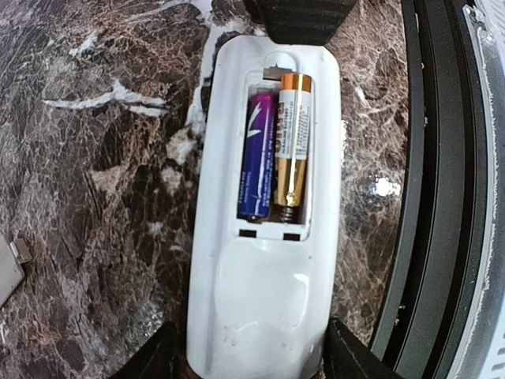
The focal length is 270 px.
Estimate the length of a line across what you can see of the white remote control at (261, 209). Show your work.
Actual size ≈ 4.7 cm
Edges: (196, 204), (339, 216)
Size in pixels = sqrt((339 - 196)^2 + (216 - 204)^2) = 144 px
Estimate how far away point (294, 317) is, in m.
0.078
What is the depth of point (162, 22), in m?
0.115
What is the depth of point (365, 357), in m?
0.063
